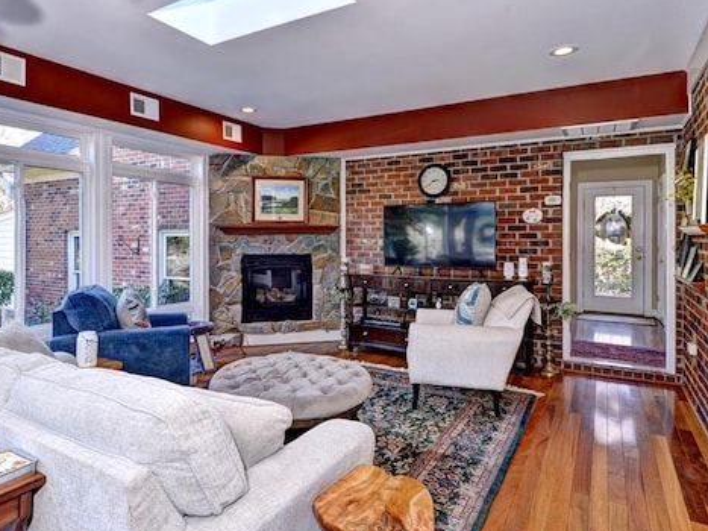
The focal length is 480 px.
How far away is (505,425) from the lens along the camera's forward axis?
3165 mm

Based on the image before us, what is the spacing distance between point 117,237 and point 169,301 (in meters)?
0.92

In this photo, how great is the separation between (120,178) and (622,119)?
426cm

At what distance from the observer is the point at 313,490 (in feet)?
4.24

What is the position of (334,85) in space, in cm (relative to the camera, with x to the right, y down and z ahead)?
(-16, -142, 380)

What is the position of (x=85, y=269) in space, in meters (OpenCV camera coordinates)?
(-2.29, 0.03, 3.95)

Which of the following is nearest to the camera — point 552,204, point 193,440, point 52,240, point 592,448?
point 193,440

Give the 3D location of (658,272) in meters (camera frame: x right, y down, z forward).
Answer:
(4.38, 0.10, 7.27)

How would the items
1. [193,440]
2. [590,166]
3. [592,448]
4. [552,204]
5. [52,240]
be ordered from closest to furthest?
[193,440]
[592,448]
[52,240]
[552,204]
[590,166]

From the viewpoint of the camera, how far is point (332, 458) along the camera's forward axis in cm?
140

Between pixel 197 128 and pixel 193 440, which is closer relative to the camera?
pixel 193 440

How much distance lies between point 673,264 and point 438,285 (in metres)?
1.98

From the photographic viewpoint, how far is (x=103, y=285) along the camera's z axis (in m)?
4.02

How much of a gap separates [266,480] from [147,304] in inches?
157

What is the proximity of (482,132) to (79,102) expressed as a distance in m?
3.24

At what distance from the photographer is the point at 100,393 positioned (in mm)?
1135

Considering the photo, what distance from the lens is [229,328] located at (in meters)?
5.34

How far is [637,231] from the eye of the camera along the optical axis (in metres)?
7.45

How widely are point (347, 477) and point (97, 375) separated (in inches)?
29.6

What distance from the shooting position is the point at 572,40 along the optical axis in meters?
3.01

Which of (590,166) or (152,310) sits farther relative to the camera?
(590,166)

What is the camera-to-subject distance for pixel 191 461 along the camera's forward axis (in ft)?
3.42

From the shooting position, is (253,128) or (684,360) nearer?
(684,360)
